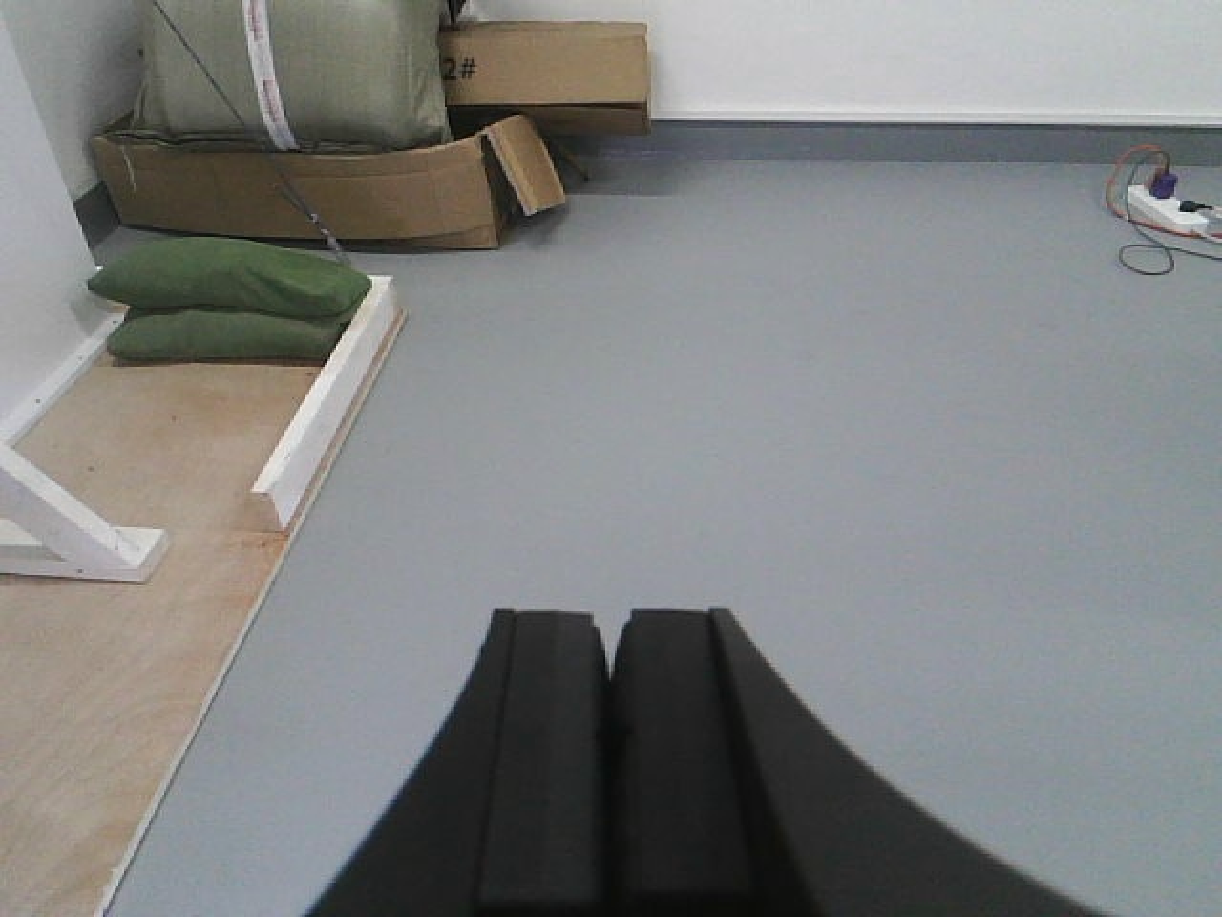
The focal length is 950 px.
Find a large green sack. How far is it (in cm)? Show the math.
Location: (354, 62)
Opposite edges: (146, 74), (440, 74)
Size in pixels = 440 − 146 = 294 px
True size ≈ 59.1 cm
Depth = focal length × true size / size in pixels = 950 × 59.1 / 294 = 191.0 cm
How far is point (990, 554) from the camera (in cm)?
138.1
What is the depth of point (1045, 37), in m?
2.341
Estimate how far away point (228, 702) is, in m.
1.195
